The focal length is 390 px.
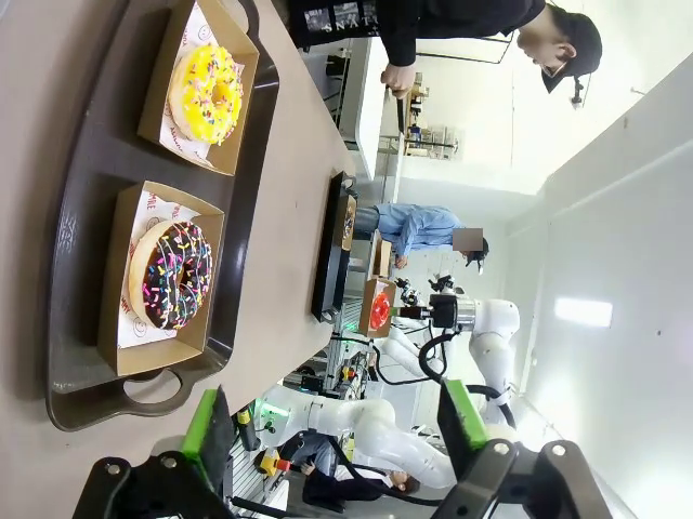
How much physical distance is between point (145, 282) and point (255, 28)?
0.298 m

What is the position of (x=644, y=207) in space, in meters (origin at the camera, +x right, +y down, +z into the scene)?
(1.887, -0.364, 1.948)

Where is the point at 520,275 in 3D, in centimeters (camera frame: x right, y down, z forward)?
(195.2, 11.7, 409.8)

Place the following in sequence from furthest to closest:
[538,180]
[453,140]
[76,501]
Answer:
[453,140] → [538,180] → [76,501]

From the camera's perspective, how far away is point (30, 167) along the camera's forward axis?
0.179 m

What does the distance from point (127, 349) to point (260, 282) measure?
324mm

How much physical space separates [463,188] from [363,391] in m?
2.489

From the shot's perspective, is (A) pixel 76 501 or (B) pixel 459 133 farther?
(B) pixel 459 133

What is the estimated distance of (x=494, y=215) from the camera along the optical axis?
14.338 feet

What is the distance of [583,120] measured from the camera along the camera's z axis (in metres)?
3.078

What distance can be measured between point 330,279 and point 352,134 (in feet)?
1.806

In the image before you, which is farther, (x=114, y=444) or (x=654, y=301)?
(x=654, y=301)

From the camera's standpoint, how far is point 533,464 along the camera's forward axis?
3.59 inches

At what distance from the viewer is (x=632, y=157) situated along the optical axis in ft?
6.918

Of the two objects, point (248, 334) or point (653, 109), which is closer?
point (248, 334)

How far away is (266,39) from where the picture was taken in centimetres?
46.9

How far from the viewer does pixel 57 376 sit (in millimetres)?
218

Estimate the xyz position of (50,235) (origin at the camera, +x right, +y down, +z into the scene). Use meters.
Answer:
(-0.194, -0.019, 0.206)

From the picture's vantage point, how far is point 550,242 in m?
3.421

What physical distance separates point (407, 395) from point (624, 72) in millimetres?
3178

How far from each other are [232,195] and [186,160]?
10.8 cm

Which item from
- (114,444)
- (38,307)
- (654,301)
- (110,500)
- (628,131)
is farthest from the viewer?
(628,131)

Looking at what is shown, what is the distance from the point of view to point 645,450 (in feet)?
4.814
